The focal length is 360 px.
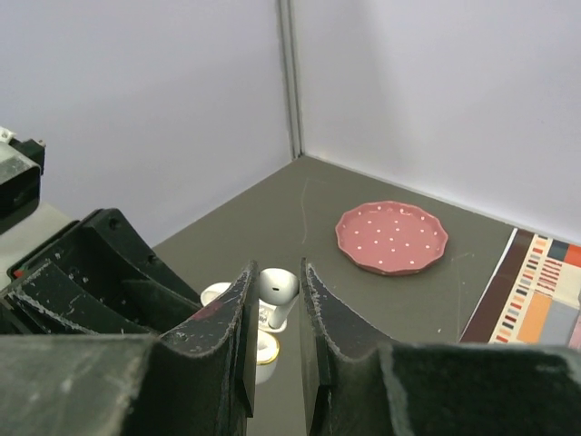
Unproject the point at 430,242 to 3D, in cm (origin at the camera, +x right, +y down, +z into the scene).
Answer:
(25.1, 3.8, 63.3)

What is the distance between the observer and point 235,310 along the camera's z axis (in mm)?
92

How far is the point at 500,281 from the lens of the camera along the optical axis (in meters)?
0.56

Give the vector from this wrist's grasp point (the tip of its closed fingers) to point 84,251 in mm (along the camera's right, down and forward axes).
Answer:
(-119, -2, 61)

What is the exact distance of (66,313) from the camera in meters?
0.18

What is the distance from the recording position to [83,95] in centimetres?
57.0

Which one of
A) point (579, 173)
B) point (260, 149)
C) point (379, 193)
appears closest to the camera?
point (579, 173)

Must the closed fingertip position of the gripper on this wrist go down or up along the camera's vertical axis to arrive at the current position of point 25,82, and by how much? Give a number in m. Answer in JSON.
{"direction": "up", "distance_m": 0.221}

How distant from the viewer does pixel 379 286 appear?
577 millimetres

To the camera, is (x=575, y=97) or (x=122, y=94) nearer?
(x=575, y=97)

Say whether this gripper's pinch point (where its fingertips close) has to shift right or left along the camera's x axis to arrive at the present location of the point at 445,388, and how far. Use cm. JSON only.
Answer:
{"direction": "right", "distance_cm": 1.7}

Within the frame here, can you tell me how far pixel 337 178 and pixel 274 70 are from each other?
11.74 inches

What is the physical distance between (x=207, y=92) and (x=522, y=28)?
56.2cm

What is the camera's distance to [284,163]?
99.5 centimetres

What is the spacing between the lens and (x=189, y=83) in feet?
2.29

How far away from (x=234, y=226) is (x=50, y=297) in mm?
566

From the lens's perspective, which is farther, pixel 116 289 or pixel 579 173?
pixel 579 173

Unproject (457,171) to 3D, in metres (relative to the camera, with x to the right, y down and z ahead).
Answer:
(0.340, -0.101, 0.719)

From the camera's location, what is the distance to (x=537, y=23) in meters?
0.52

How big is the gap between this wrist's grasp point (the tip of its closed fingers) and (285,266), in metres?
0.49

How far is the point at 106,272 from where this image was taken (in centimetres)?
22.1

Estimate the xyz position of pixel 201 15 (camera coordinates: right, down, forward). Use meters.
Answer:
(-0.169, -0.387, 0.666)

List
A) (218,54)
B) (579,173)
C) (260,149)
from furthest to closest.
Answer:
(260,149), (218,54), (579,173)

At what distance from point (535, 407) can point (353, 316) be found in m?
0.06

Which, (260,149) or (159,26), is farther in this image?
(260,149)

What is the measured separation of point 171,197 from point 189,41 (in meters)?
0.31

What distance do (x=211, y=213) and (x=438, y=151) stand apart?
498mm
